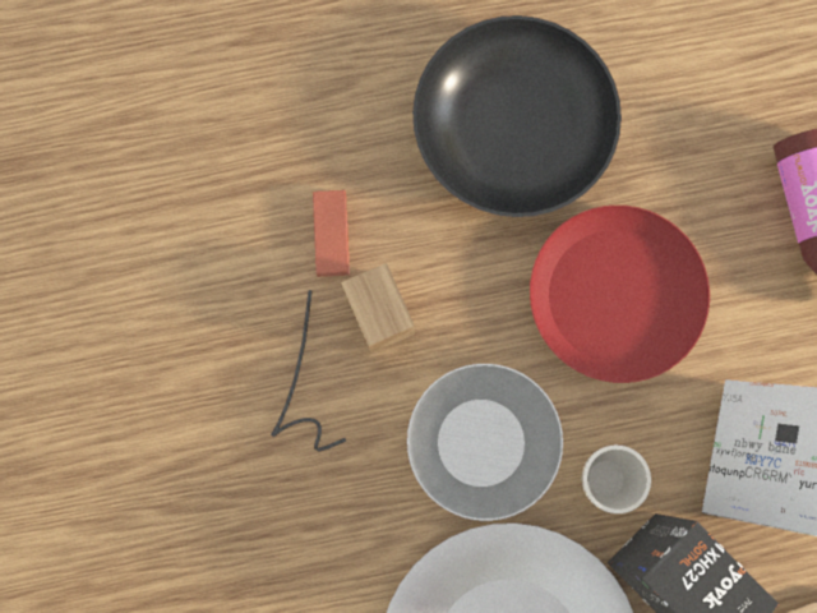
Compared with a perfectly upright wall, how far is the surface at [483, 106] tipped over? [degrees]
90
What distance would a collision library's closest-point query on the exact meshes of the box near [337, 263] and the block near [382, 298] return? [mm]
12
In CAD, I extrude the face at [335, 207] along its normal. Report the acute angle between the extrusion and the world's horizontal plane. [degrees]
90
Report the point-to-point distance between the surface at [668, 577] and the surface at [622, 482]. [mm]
142
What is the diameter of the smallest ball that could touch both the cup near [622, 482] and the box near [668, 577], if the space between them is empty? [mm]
21
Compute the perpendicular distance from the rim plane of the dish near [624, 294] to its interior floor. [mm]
16
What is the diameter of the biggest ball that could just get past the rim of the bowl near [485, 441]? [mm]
112
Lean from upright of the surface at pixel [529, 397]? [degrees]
25
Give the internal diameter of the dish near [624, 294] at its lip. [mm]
138
